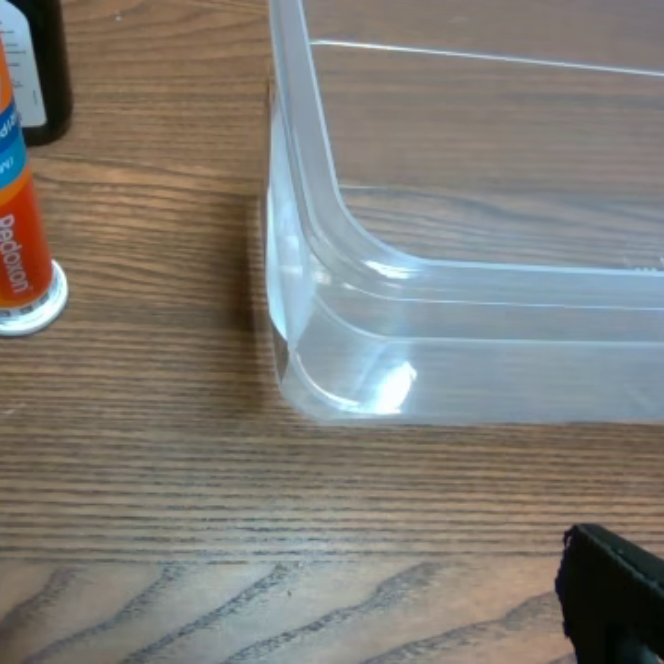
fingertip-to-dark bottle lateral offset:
left by 84 millimeters
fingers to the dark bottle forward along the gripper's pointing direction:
168 millimeters
